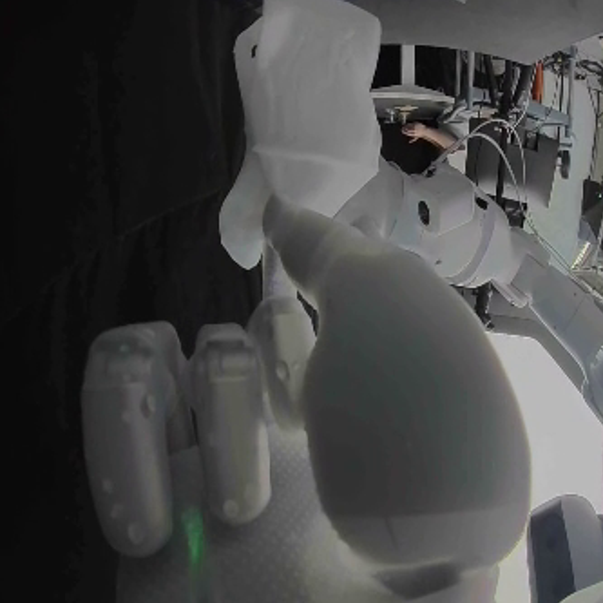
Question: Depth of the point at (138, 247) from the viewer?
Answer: 0.510 metres

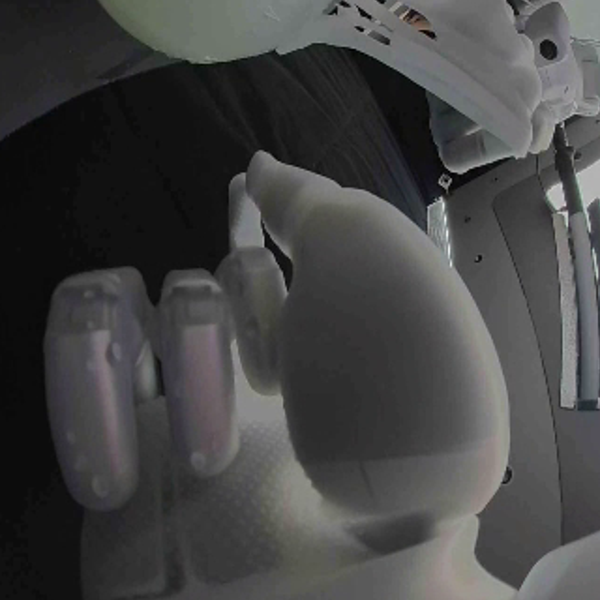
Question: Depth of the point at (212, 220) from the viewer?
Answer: 0.627 metres

